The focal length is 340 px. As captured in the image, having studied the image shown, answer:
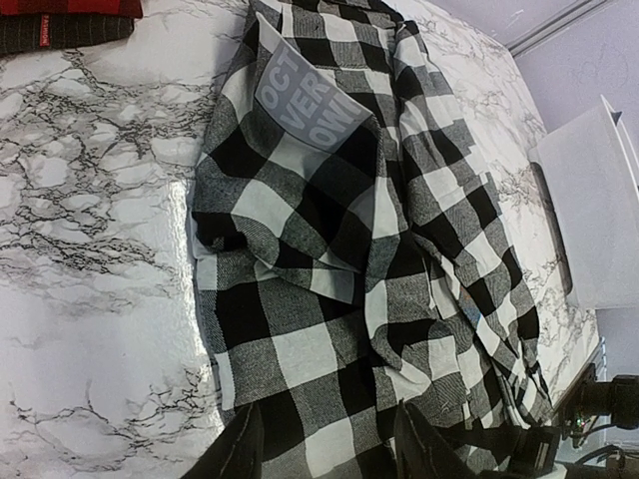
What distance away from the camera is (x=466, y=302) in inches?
11.61

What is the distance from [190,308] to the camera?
0.639 ft

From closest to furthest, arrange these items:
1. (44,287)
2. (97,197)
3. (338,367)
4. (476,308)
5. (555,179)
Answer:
(44,287)
(97,197)
(338,367)
(476,308)
(555,179)

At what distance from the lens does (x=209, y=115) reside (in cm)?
22.9

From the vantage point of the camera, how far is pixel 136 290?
0.180 meters

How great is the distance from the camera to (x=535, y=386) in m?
0.328

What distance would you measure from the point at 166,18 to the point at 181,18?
0.014 metres

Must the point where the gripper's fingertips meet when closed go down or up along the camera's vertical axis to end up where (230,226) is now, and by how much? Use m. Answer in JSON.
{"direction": "up", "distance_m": 0.064}

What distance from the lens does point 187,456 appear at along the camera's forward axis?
0.556 feet

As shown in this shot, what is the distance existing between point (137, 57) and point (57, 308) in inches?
7.57

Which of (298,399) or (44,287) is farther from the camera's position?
(298,399)

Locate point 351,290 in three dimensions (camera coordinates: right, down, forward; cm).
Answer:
(1.9, 3.2, 24.2)

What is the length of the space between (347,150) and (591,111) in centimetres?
44.8

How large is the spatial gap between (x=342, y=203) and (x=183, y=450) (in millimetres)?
205

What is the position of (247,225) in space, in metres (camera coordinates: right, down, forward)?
(-0.043, -0.011, 0.179)

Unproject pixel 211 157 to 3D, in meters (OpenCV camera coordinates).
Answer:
(-0.070, -0.054, 0.193)

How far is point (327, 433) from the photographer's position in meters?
0.212

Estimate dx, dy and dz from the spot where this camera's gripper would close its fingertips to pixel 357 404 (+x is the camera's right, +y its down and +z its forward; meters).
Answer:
(0.023, 0.063, 0.136)

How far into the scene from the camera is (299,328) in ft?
0.729

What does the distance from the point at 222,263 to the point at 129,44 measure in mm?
198

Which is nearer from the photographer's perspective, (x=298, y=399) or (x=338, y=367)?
(x=298, y=399)

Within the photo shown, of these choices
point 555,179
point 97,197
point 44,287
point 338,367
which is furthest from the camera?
point 555,179

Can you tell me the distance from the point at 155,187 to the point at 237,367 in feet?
0.415

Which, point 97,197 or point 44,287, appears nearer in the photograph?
point 44,287

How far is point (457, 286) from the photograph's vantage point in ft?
0.958

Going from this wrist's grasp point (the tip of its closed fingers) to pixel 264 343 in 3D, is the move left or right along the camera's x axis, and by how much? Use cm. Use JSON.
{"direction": "left", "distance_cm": 4.1}

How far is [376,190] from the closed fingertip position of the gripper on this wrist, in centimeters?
12.7
